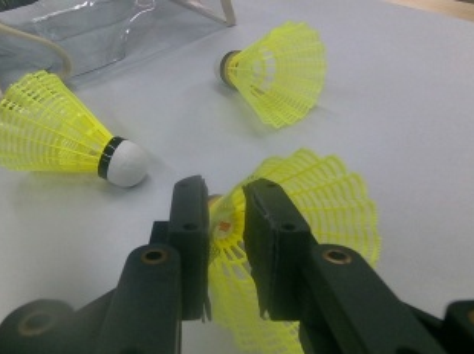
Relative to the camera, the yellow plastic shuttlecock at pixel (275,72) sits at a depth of 24 cm.
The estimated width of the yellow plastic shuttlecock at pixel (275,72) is 6 cm.
